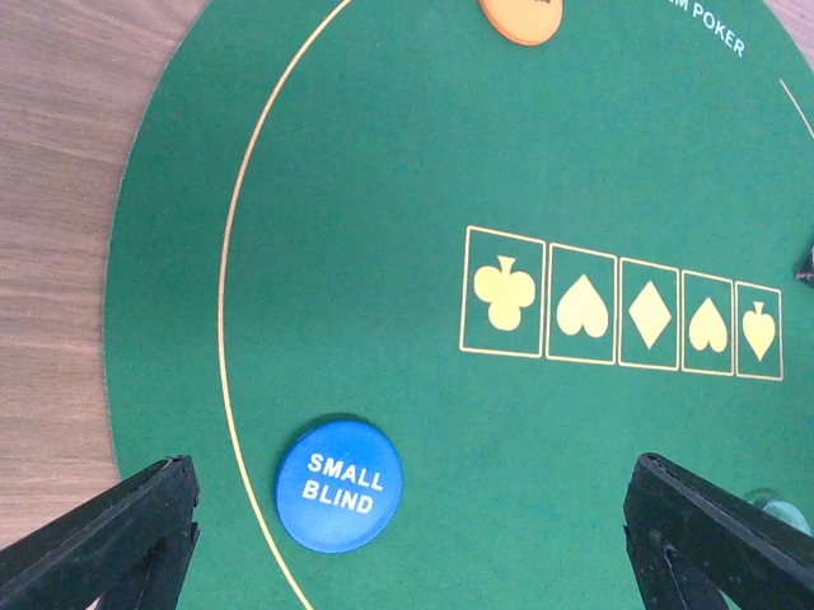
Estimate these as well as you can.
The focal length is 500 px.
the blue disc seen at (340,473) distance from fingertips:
97 mm
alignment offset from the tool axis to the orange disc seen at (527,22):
right by 59 mm; up by 95 mm
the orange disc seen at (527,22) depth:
241 mm
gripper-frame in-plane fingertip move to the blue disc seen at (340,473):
left by 25 mm; down by 62 mm
